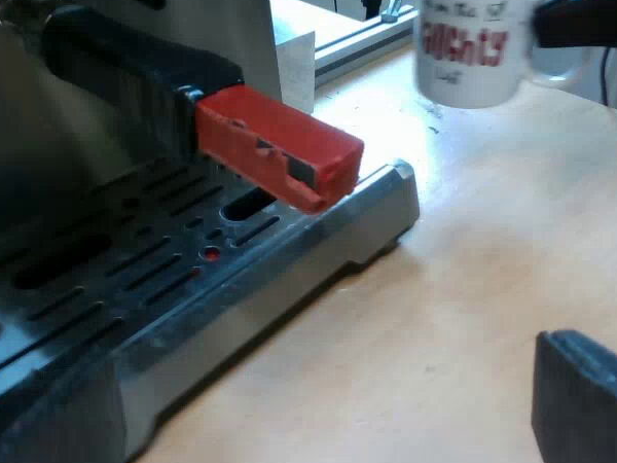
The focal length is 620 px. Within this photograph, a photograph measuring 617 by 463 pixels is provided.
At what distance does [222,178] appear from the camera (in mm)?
395

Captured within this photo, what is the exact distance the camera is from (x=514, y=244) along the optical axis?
44.0cm

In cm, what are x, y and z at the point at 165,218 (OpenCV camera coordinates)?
(-8.3, -0.7, 36.1)

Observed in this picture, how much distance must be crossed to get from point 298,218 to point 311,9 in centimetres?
50.8

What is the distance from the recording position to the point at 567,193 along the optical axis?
1.615 feet

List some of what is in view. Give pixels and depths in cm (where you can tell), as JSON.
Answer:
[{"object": "espresso machine", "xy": [369, 206], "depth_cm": 38.6}, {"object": "holder handle", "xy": [277, 149], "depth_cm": 16.0}, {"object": "metal rail", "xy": [359, 41], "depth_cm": 65.4}, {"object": "mug", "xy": [474, 41]}, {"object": "bench", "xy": [467, 283], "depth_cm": 40.5}]

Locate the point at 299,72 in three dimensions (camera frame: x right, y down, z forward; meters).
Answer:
(-0.008, -0.137, 0.543)

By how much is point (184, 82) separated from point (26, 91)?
17.5 cm

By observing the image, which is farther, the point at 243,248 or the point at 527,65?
the point at 527,65

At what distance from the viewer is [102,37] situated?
0.20 metres

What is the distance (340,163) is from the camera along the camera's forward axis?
0.515 ft

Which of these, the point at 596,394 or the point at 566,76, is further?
the point at 566,76

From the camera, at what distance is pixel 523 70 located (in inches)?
16.68

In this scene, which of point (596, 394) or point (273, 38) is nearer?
point (596, 394)

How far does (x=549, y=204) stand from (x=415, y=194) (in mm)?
123

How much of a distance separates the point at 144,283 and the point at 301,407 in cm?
10.4

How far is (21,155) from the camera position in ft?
1.08

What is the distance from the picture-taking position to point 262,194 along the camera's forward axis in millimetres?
385
